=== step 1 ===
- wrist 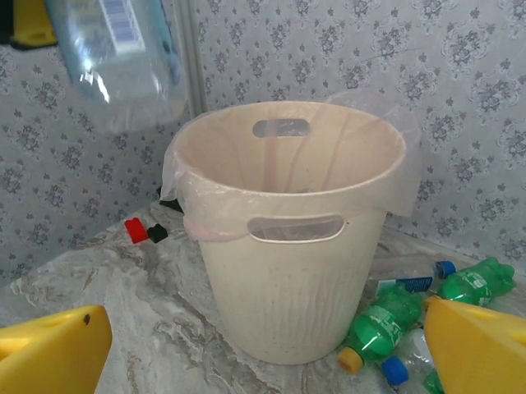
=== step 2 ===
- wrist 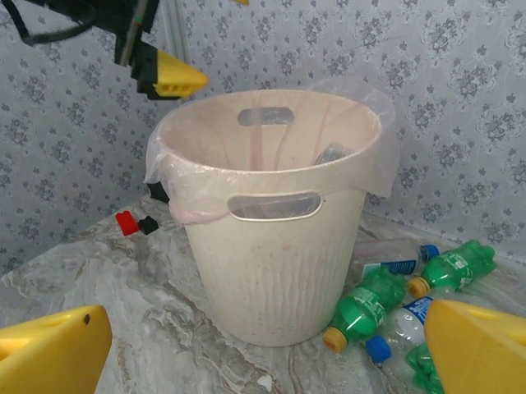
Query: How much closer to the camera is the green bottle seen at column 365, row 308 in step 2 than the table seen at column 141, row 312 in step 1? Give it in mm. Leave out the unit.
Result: 91
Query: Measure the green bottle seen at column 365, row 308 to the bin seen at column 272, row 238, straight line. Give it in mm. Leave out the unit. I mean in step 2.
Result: 207
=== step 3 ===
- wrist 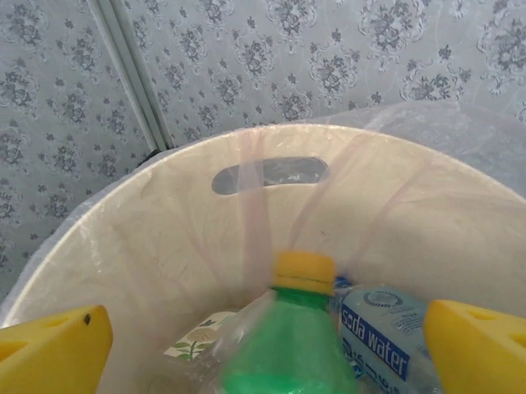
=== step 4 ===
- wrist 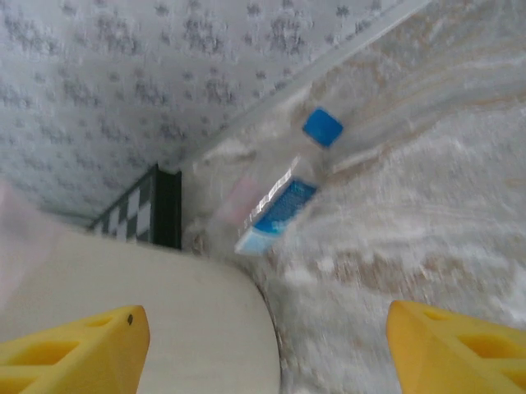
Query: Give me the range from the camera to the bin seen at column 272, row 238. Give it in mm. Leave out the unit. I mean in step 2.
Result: 326
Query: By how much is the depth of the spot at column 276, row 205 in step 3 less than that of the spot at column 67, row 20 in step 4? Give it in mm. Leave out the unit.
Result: 41
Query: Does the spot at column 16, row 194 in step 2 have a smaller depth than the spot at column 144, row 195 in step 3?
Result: no
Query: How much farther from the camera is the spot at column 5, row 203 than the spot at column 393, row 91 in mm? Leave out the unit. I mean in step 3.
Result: 111
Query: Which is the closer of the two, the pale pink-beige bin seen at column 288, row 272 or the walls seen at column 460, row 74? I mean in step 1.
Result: pale pink-beige bin
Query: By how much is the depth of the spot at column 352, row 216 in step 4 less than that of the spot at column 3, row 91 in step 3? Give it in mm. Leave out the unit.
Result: 168
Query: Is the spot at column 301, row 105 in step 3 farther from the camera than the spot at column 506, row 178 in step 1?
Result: no
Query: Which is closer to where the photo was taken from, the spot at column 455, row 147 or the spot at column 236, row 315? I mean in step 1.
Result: spot at column 236, row 315
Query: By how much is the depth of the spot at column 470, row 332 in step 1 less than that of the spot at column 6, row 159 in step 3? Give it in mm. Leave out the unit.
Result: 392
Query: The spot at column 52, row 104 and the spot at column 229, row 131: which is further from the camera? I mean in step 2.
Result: spot at column 52, row 104
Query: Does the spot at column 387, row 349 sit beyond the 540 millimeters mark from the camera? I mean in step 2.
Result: no
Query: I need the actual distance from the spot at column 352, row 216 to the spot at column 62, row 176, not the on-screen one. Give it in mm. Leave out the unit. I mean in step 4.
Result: 561
